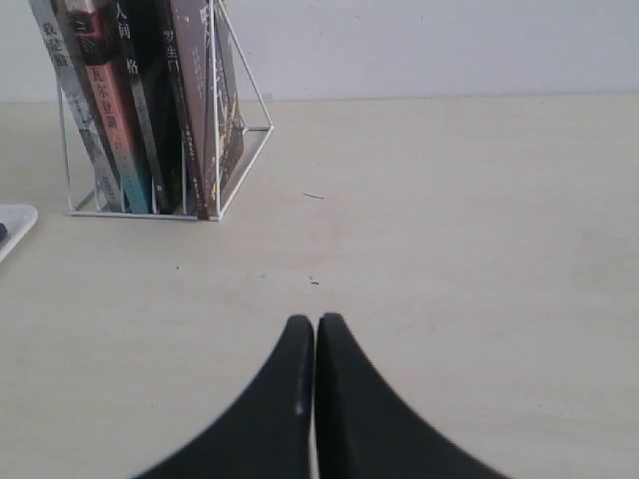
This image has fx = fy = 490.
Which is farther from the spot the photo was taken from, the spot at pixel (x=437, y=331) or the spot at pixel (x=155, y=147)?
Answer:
spot at pixel (x=155, y=147)
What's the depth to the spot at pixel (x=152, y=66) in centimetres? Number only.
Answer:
40.6
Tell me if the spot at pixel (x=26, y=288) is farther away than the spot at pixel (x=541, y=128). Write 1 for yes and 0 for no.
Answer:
0
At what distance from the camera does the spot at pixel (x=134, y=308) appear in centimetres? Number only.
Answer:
38.3
